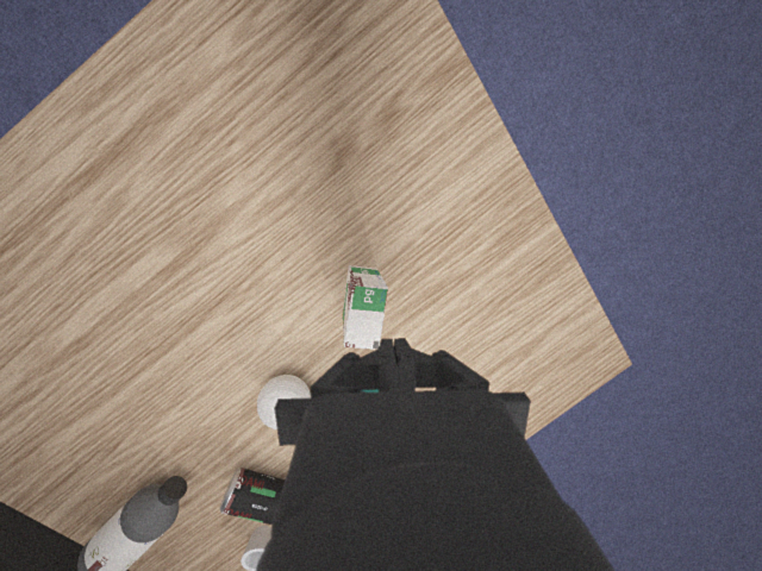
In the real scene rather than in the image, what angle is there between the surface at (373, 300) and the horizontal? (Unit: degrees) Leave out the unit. 0
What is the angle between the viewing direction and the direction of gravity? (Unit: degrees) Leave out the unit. 18
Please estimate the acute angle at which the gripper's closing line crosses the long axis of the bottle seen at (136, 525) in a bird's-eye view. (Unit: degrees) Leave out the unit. 44
